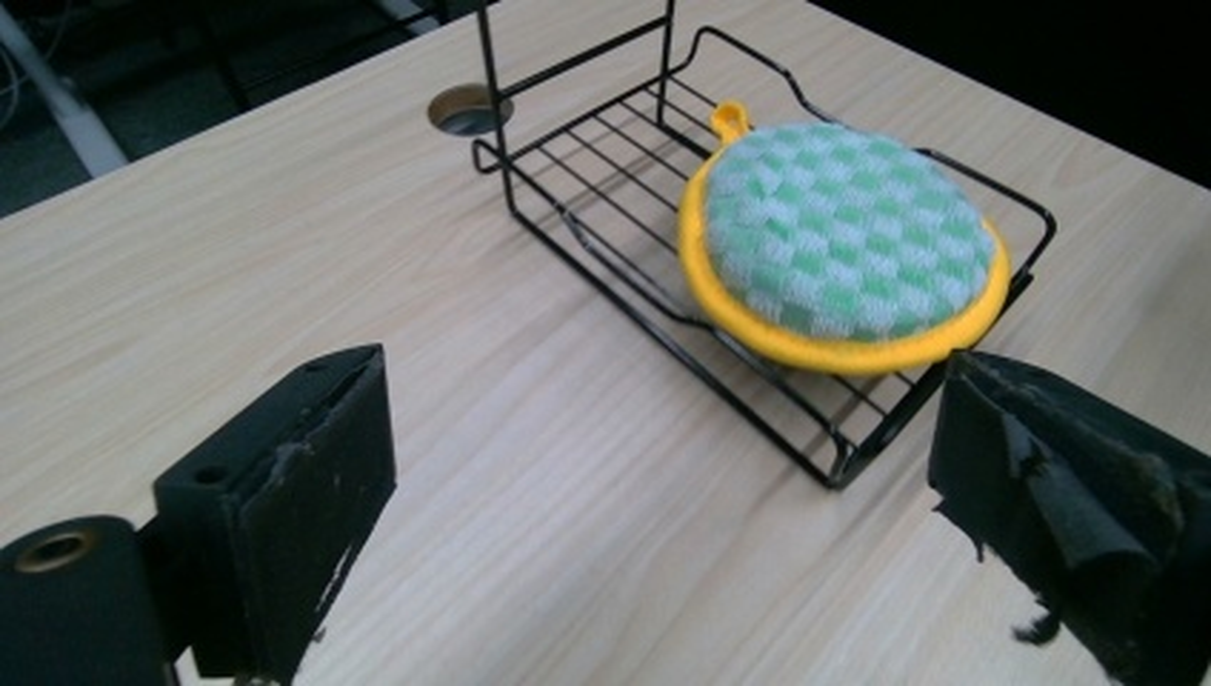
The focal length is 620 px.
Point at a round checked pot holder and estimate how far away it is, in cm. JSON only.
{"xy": [843, 250], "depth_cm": 21.2}
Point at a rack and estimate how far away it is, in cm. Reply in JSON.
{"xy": [595, 178], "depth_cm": 32.4}
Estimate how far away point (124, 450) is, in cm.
23.4
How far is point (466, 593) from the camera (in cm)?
20.9
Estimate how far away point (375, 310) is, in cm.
27.4
